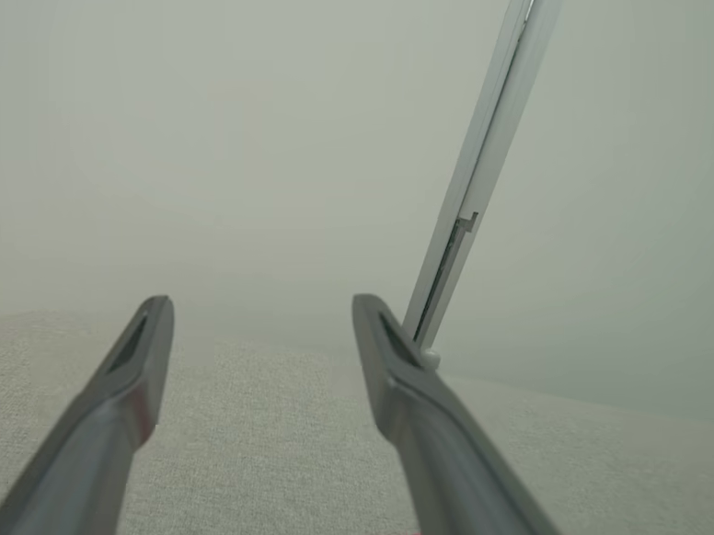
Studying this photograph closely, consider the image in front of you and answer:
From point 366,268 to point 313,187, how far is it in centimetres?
17.2

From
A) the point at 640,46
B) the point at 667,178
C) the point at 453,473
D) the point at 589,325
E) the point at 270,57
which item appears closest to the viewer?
the point at 453,473

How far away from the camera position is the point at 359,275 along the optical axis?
0.805 metres

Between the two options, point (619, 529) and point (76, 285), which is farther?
point (76, 285)

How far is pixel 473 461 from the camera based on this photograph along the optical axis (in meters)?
0.068

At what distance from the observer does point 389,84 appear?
2.317ft

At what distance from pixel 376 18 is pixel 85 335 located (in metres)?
0.587

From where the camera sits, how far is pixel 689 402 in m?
0.973

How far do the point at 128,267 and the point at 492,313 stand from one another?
2.157 feet

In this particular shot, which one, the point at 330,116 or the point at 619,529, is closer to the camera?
the point at 619,529

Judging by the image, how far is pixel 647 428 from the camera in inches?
21.07

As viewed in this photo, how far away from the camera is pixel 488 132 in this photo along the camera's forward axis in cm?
75.8

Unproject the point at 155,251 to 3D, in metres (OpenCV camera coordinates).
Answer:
(-0.347, -0.029, 0.738)

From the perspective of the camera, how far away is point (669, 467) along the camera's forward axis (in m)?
0.457

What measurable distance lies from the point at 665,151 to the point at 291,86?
60.1 centimetres

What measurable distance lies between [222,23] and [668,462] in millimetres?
753

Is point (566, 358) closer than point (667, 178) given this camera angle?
No

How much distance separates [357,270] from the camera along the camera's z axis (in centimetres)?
80.2

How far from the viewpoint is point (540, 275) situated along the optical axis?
845 millimetres

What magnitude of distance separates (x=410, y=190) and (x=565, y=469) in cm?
47.7

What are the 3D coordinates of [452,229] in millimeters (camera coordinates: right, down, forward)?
(160, -65, 813)

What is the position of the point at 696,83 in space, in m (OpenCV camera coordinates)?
(0.513, -0.281, 0.765)

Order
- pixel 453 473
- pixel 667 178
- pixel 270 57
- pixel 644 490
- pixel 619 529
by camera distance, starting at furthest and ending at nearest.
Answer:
pixel 667 178, pixel 270 57, pixel 644 490, pixel 619 529, pixel 453 473
